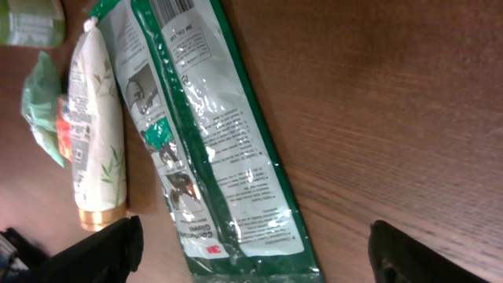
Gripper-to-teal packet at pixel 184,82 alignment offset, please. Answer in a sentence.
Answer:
I'd say 5.2 cm left and 2.9 cm up.
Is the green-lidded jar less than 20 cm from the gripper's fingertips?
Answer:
no
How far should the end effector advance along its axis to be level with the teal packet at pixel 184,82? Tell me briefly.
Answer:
Roughly 13.0 cm.
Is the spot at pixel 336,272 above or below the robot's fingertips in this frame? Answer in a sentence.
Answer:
The spot at pixel 336,272 appears below the robot's fingertips in the frame.
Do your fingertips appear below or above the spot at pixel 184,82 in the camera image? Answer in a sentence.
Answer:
In the camera image, the fingertips are below the spot at pixel 184,82.
